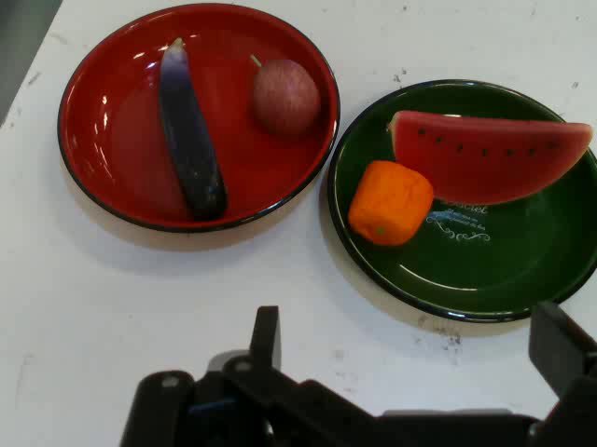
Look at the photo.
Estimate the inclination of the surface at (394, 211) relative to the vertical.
75°
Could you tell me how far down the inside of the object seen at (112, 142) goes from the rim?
36 mm
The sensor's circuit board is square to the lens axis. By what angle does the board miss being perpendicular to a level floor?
63°
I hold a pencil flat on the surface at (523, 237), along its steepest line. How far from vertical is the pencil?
89°
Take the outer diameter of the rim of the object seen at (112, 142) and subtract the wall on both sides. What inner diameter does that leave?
231 mm
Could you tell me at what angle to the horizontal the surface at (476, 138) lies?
61°
